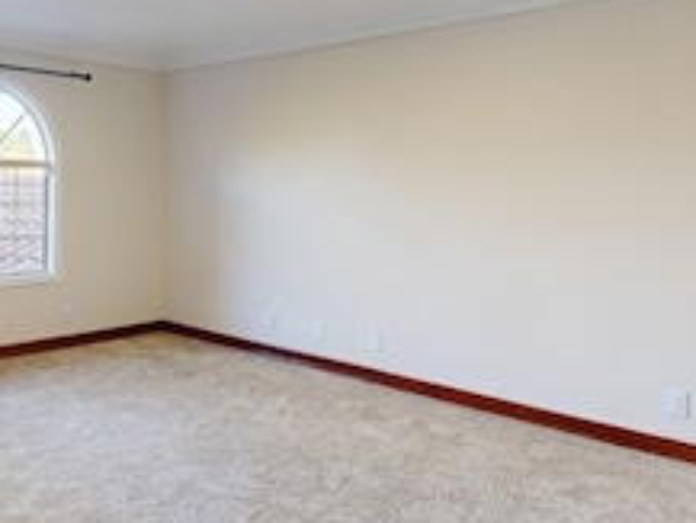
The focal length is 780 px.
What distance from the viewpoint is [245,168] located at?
19.4 feet

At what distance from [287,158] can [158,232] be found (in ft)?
4.71

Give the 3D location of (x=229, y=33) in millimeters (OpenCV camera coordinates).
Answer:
(-837, -1601, 5369)

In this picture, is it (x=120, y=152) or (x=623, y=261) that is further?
(x=120, y=152)

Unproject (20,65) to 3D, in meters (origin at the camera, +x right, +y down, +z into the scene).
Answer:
(-2.30, -1.39, 5.06)

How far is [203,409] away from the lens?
4.49m

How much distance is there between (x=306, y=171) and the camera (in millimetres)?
5603

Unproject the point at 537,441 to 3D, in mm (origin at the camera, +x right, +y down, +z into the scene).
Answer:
(839, 872, 4537)

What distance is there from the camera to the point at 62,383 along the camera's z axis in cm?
471

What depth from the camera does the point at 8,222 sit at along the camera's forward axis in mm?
5228

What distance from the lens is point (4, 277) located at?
5191 mm

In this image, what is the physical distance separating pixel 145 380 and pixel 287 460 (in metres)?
1.49

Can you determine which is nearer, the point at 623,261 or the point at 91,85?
the point at 623,261

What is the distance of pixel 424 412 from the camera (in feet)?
15.9

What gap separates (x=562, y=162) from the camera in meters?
4.70

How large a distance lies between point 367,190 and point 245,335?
1.53 meters

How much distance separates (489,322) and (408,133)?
1.21m

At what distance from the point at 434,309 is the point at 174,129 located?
8.43ft

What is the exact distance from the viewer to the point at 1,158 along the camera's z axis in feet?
16.8

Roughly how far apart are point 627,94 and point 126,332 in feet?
12.5

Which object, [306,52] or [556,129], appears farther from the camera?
[306,52]
